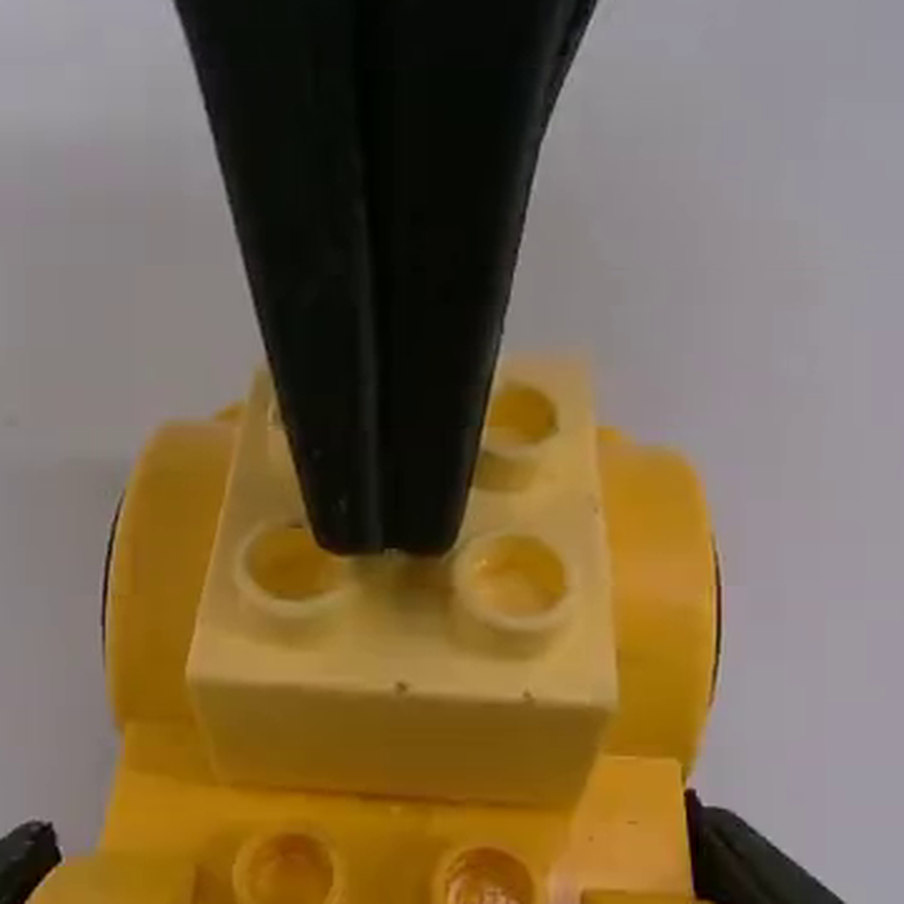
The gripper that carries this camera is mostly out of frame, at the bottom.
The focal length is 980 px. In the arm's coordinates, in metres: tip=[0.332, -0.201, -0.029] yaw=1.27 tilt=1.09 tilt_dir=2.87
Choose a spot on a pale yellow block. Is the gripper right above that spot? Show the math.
Pale yellow block: at (401, 734)
Spot straight below the gripper: (372, 870)
Gap right in the picture ≈ 0.004 m
Gap up in the picture ≈ 0.002 m
Picture right, in the arm's axes = (cos(yaw), sin(yaw)) = (cos(1.27), sin(1.27)) = (0.296, 0.955)
Picture up, in the arm's axes = (-sin(yaw), cos(yaw)) = (-0.955, 0.296)
Move = gap right · picture right + gap up · picture up = 0.004 · (0.296, 0.955) + 0.002 · (-0.955, 0.296) = (-0.001, 0.004) m
Target = tip + move = (0.332, -0.201) + (-0.001, 0.004) = (0.331, -0.197) m
Distance to move = √((-0.001)² + 0.004²) = 0.004 m
Lined up (within 0.02 m)? 0.004 < 0.02, so yes
